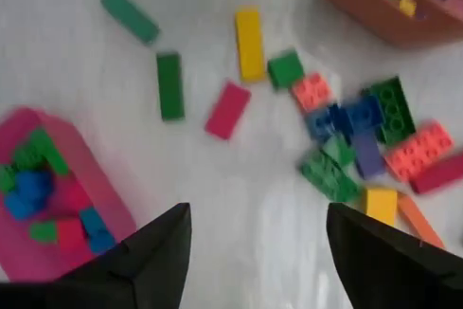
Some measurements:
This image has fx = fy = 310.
> Once the picture is given a quarter turn to the left, is the green brick located at column 169, row 59 positioned lower or higher than the yellow block located at column 247, row 15?
lower
> If this photo were rotated 90 degrees counterclockwise, would the green brick located at column 169, row 59 end up below or above the yellow block located at column 247, row 15?
below
